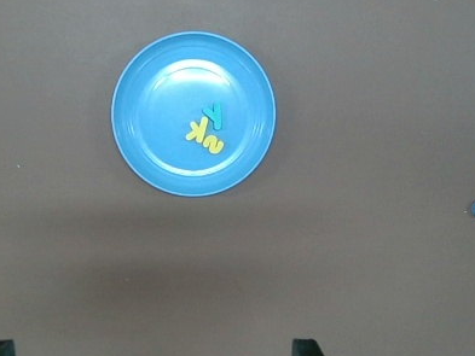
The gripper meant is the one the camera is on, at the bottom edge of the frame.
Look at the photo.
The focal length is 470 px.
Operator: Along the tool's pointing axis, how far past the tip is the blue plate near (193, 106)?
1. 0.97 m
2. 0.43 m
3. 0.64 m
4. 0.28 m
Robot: 2.
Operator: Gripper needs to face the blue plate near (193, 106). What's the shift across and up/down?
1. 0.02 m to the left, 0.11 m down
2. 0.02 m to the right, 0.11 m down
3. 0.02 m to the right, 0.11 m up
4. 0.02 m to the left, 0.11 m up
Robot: 3.
